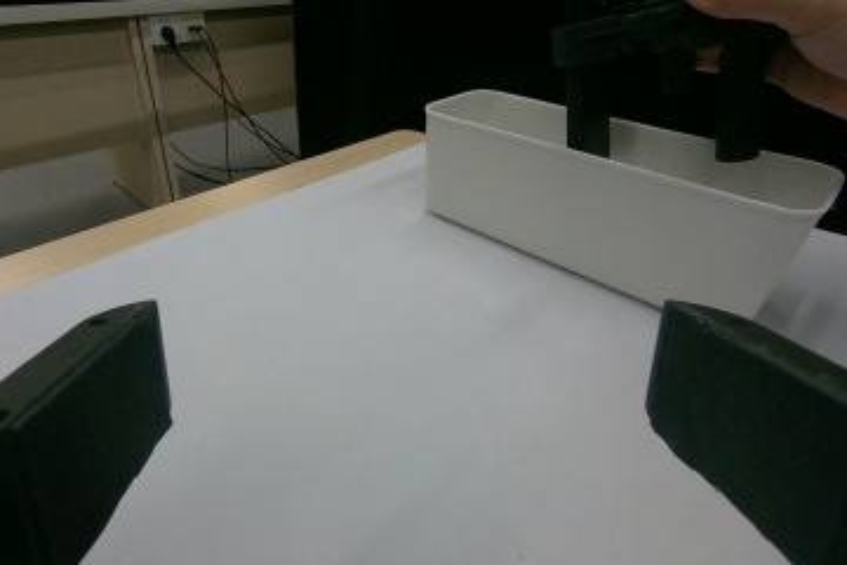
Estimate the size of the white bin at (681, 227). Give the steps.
Real size ≈ 25.9 cm
Edges: (426, 165), (798, 247)
Size in pixels = √((798 − 426)² + (247 − 165)²) = 381 px
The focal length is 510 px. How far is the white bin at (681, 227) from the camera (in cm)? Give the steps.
Depth = focal length × real size ÷ size in pixels = 510 × 25.9 ÷ 381 = 34.7 cm
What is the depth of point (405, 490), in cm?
23.9
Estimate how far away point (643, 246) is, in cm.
34.0
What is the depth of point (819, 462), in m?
0.065
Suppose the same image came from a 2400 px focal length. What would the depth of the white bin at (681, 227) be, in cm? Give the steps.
Depth = focal length × real size ÷ size in pixels = 2400 × 25.9 ÷ 381 = 163.1 cm
